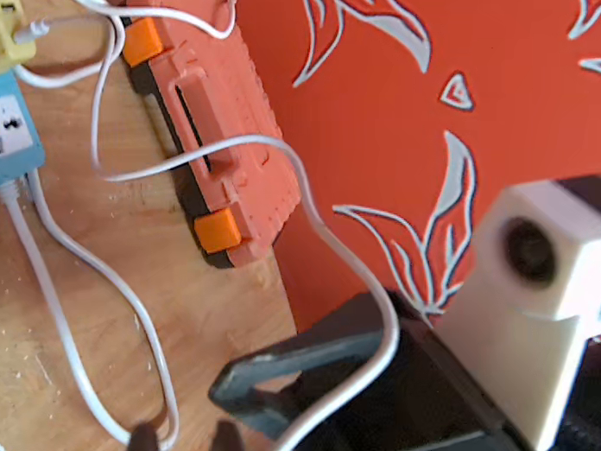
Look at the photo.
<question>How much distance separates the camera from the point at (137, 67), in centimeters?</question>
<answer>roughly 52.8 cm</answer>
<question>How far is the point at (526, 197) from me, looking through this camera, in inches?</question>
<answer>roughly 8.9 in</answer>
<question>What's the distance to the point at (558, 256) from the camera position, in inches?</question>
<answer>roughly 8.5 in</answer>
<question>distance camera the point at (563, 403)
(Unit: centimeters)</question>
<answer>roughly 23.4 cm</answer>
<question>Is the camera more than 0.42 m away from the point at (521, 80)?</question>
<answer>yes</answer>
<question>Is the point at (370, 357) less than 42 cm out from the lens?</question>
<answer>yes</answer>
